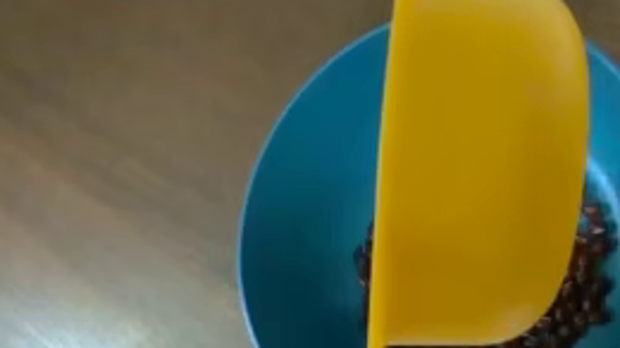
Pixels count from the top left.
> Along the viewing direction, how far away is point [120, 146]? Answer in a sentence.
The distance from the camera to point [120, 146] is 0.52 metres.
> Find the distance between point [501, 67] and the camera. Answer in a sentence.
The depth of point [501, 67] is 0.11 metres.
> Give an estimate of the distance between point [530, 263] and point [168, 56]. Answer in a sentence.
As the crow flies, point [530, 263] to point [168, 56] is 0.44 metres.
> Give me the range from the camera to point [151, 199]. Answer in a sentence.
Point [151, 199] lies at roughly 0.49 metres from the camera.
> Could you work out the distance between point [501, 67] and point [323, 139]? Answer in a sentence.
The Euclidean distance from point [501, 67] to point [323, 139] measures 0.22 metres.
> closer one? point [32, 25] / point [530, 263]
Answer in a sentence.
Of point [32, 25] and point [530, 263], the one in front from the camera's view is point [530, 263].
